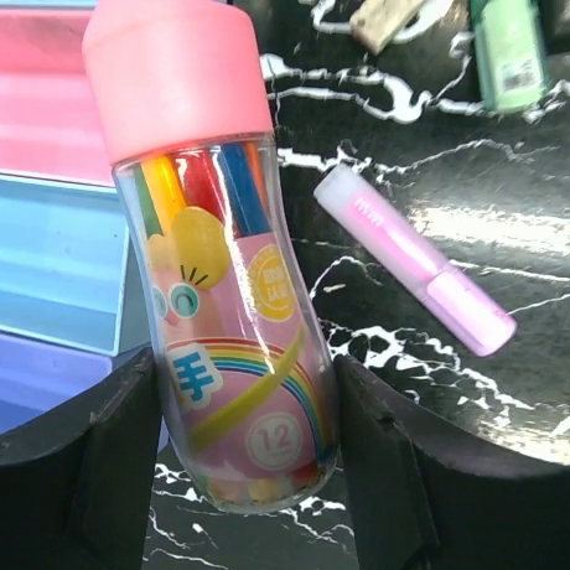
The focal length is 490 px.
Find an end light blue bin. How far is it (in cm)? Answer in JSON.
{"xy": [25, 257], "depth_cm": 30.7}
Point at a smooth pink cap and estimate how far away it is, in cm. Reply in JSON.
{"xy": [174, 65], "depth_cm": 10.9}
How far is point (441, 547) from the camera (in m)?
0.066
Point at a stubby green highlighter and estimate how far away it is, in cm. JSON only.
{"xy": [509, 48], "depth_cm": 21.5}
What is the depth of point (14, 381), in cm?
31.8
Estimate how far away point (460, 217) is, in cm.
23.9
